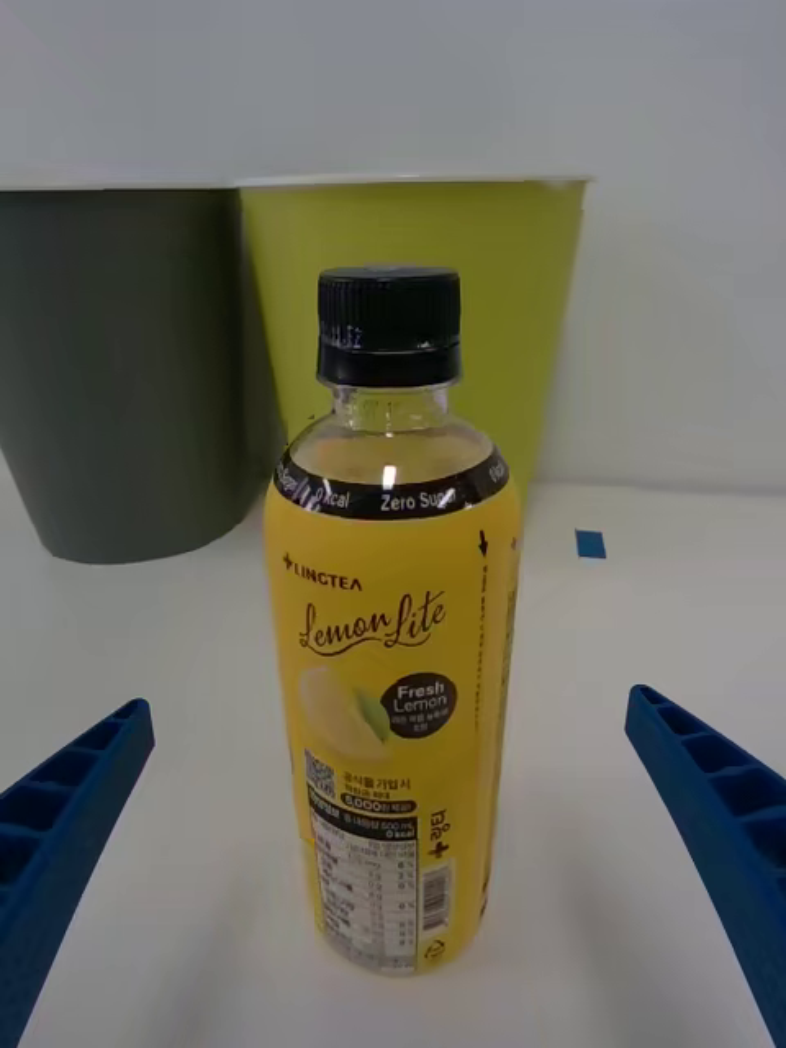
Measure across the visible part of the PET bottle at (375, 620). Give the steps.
True span ~ 5.7 cm
Opposite edges: (274, 620), (513, 620)
Span in pixels = 513 - 274 = 239 px
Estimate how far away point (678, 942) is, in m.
0.21
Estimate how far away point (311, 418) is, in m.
0.37
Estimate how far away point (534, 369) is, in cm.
36.3
